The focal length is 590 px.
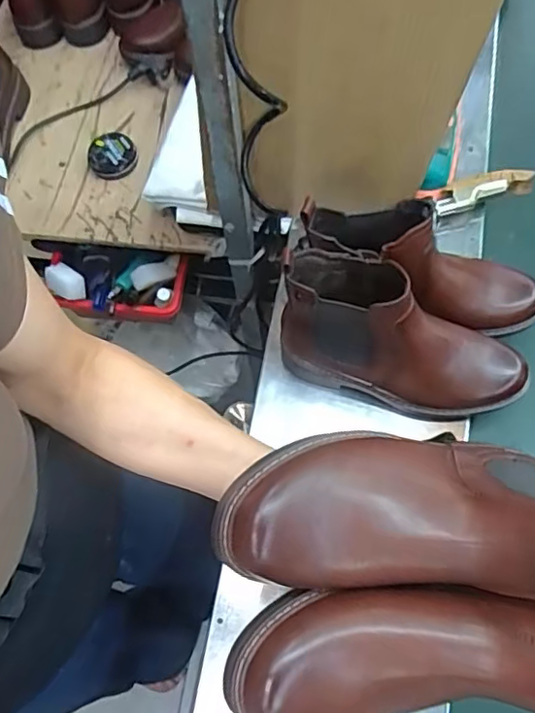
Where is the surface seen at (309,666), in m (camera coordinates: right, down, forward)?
(0.025, 0.186, 0.338)

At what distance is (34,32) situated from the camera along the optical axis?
1012 mm

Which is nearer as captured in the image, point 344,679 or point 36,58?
point 344,679

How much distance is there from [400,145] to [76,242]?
489 millimetres

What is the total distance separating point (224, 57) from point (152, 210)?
1.255ft

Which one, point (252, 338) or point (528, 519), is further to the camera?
point (252, 338)

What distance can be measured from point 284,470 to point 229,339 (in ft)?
2.281

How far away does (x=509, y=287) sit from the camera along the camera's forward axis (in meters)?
0.649

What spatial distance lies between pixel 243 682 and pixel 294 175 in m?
0.519

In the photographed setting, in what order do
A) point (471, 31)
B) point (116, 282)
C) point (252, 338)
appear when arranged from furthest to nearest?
point (252, 338), point (116, 282), point (471, 31)

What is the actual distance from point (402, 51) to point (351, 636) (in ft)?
1.530

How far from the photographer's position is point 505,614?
13.59 inches

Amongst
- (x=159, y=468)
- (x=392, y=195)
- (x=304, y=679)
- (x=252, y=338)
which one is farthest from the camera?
(x=252, y=338)

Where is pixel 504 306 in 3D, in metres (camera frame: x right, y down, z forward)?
(0.248, -0.051, 0.630)

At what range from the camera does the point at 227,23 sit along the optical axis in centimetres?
48.0

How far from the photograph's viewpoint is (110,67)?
100.9 cm

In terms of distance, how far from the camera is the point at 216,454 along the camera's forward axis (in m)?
0.433

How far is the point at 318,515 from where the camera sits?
1.191 ft

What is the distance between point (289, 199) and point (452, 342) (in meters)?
0.257

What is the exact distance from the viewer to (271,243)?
0.781 m

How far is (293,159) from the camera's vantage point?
65.0cm

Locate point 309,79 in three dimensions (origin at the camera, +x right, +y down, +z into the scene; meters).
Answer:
(0.037, -0.248, 0.548)

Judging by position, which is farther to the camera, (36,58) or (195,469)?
(36,58)
